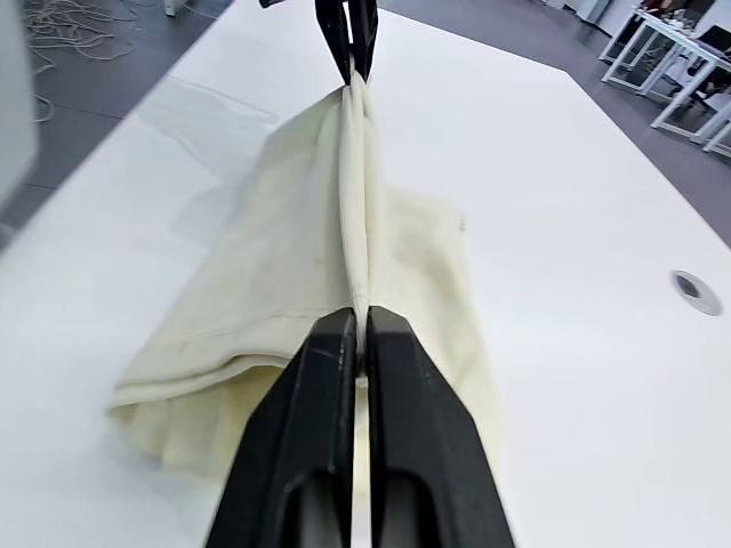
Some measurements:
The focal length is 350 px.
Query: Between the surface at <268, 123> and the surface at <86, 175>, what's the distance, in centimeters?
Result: 15.8 centimeters
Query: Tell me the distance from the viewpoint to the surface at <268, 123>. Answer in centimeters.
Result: 33.0 centimeters
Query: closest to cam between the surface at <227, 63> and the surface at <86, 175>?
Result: the surface at <86, 175>
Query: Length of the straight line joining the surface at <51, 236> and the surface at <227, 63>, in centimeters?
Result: 29.0 centimeters
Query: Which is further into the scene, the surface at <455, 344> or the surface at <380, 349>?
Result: the surface at <455, 344>
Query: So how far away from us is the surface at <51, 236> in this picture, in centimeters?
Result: 20.2 centimeters
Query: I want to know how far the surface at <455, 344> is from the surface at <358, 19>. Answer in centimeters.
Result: 20.9 centimeters
